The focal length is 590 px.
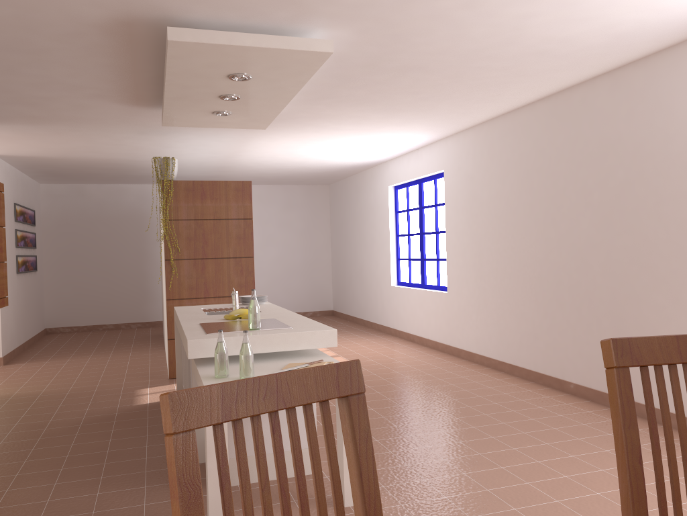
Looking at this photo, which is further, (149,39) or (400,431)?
(400,431)

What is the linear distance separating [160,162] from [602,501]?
4.83 m

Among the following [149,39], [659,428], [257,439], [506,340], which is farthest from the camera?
[506,340]

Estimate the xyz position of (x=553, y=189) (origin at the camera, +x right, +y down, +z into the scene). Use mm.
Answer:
(1784, -583, 5045)

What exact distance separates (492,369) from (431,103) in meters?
2.68

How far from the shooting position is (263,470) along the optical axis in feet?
2.87

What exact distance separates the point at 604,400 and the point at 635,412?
3.81 m

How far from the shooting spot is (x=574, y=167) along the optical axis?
4.79m

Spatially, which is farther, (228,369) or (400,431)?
(400,431)

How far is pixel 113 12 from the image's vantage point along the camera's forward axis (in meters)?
3.05

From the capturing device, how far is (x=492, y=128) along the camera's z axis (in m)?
5.92

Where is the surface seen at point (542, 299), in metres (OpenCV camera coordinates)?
(1.75, 0.36, 5.24)

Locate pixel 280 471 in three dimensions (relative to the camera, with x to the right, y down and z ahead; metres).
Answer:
(-0.09, 0.32, 0.89)

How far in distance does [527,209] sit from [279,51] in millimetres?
3004

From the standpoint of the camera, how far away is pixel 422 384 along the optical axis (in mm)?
5415

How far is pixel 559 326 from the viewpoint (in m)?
5.04

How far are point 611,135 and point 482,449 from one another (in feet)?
8.14

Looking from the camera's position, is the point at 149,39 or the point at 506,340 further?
the point at 506,340

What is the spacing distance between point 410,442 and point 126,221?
792 centimetres

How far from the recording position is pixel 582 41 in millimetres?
3707

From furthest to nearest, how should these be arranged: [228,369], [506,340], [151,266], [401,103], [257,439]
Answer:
[151,266] → [506,340] → [401,103] → [228,369] → [257,439]

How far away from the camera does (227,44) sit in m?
3.18

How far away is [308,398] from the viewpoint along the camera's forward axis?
93 cm
